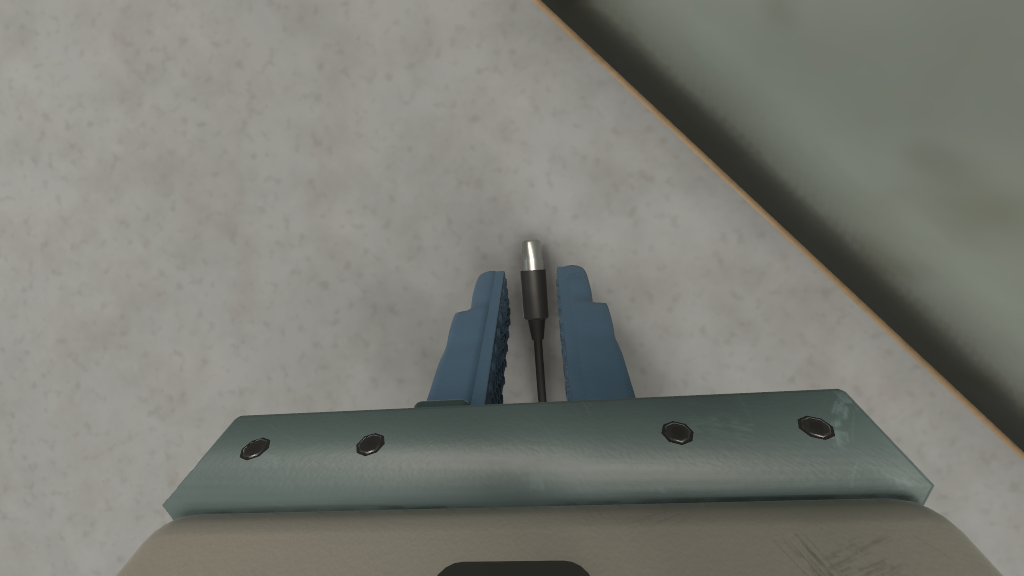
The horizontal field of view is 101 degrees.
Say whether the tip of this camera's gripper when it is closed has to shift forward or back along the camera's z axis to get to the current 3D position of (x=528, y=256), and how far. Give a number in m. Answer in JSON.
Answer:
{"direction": "forward", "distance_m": 0.033}

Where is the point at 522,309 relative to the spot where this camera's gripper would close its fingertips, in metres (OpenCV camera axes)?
(-0.003, 0.009, 0.044)

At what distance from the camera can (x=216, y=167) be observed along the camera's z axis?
218 mm

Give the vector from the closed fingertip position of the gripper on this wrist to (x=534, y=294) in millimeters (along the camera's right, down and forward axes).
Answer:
(2, 2, 31)

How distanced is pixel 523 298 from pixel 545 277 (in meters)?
0.014

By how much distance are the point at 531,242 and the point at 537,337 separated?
0.044m

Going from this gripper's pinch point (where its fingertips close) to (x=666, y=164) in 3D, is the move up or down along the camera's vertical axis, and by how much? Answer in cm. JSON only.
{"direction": "up", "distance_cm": 5.9}

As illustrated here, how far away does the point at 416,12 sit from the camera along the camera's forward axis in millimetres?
206

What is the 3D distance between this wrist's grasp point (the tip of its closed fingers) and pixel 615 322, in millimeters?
61

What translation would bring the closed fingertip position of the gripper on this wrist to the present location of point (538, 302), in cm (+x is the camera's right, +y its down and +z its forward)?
(0.4, 0.5, 3.2)

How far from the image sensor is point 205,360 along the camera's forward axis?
223 millimetres

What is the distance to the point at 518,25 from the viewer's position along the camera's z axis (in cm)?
20.2

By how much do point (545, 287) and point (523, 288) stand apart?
10mm

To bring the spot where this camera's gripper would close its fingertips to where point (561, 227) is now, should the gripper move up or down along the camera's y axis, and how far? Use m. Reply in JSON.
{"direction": "up", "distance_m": 0.030}

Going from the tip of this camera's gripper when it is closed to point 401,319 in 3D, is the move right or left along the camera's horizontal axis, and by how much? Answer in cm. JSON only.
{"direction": "left", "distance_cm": 6.4}

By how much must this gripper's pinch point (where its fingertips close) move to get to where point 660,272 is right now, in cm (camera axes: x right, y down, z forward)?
(6.3, -0.9, 3.8)

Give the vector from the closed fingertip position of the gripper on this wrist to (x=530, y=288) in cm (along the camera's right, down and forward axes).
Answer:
(0.1, -0.1, 3.2)

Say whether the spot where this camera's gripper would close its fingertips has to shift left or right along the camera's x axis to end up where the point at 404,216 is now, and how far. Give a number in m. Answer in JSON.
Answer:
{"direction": "left", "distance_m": 0.061}

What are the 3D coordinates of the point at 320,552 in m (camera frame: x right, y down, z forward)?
(-0.025, 0.034, 0.055)

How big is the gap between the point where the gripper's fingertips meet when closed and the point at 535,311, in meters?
0.033
